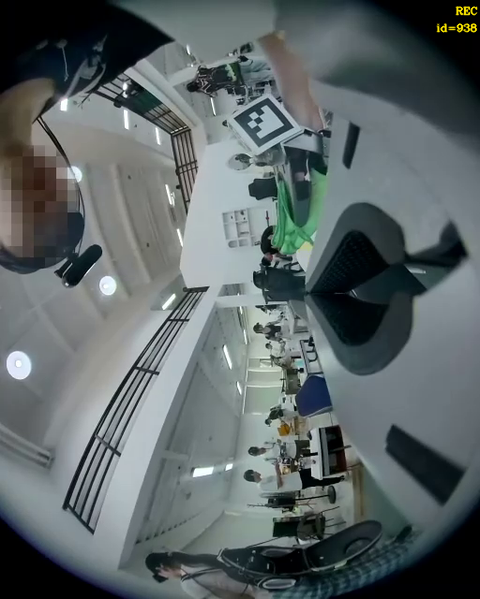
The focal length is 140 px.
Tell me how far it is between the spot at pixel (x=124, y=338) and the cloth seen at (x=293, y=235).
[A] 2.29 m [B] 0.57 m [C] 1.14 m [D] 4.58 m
D

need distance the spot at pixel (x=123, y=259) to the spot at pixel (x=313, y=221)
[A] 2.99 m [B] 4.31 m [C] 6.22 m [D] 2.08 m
C

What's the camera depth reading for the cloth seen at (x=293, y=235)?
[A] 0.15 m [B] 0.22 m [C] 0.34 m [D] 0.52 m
B

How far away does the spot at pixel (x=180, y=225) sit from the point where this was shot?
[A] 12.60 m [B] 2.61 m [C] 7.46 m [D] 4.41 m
C

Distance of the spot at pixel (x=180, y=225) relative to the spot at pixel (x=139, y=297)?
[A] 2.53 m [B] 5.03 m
B

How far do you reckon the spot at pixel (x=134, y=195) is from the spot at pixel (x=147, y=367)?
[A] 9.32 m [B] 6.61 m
B

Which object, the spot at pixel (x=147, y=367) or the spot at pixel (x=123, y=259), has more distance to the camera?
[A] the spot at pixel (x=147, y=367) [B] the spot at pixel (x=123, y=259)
B

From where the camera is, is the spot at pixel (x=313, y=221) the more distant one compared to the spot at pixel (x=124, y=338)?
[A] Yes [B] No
B

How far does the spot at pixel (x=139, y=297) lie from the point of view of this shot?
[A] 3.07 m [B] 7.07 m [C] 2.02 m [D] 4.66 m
D

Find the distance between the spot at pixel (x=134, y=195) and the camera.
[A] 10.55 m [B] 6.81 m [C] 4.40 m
C

